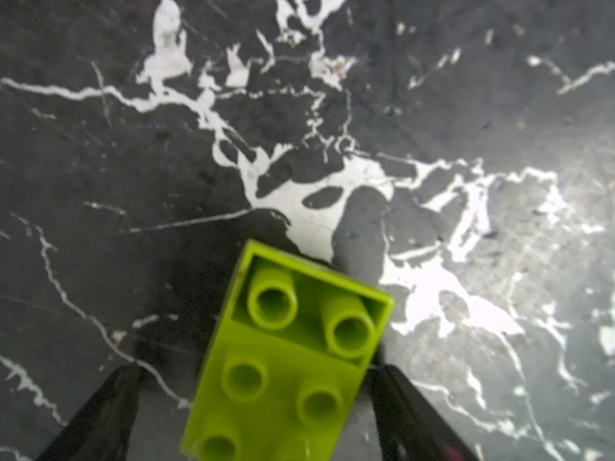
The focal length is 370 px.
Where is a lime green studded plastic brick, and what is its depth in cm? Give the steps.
Location: (322, 338)
Endpoints: (210, 347), (353, 399)
Size in pixels = sqrt((353 - 210)^2 + (399 - 347)^2) = 152 px
Actual size: about 3.1 cm
Depth = focal length * actual size / size in pixels = 370 * 3.1 / 152 = 7.5 cm
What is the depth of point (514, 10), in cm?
8.3
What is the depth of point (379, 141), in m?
0.09
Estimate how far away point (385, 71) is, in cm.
8.6
